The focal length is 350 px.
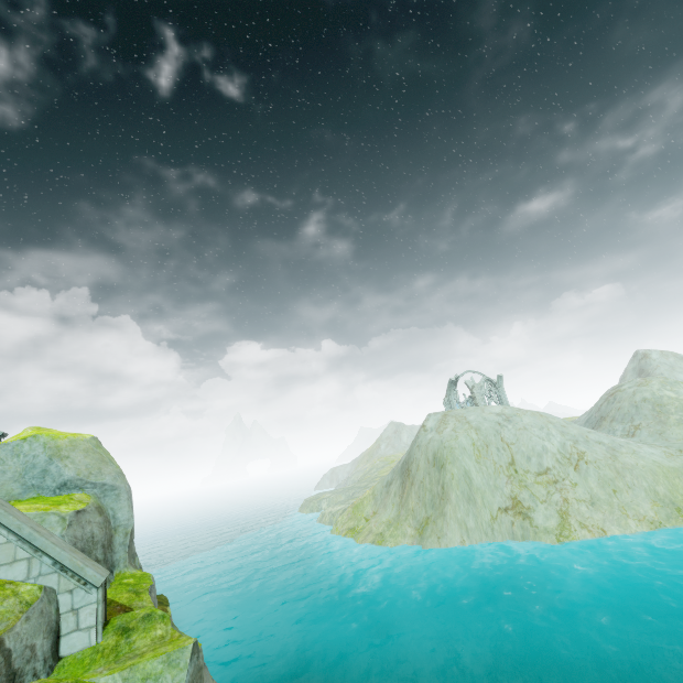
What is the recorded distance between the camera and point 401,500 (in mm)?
28865

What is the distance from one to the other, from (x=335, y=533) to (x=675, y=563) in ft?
80.5

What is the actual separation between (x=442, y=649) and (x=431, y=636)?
84 centimetres

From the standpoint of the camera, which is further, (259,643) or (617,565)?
(259,643)

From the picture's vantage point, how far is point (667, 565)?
16.9 meters

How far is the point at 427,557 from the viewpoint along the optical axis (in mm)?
23121

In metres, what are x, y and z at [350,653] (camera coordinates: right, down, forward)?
(0.51, 16.82, 18.66)

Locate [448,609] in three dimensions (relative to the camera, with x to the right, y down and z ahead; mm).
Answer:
(6023, 15117, 19597)

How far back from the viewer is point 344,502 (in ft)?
136

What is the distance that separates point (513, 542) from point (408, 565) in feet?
23.0

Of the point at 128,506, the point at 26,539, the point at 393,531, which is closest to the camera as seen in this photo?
the point at 26,539

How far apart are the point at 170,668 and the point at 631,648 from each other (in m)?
18.4

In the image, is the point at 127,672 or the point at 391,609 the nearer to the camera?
the point at 127,672

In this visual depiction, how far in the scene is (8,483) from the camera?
9.83 meters

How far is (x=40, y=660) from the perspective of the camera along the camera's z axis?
618 cm

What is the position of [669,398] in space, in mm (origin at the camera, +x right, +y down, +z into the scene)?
(24831, 4420, 26872)

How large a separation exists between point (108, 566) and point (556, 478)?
24491 millimetres

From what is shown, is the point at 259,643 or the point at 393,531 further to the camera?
the point at 393,531

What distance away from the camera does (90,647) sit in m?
6.89

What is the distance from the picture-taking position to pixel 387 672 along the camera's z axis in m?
17.3

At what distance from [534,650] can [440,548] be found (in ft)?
24.9

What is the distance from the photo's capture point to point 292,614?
76.4 ft

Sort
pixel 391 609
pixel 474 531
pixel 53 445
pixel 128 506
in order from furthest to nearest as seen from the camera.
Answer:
pixel 474 531
pixel 391 609
pixel 128 506
pixel 53 445
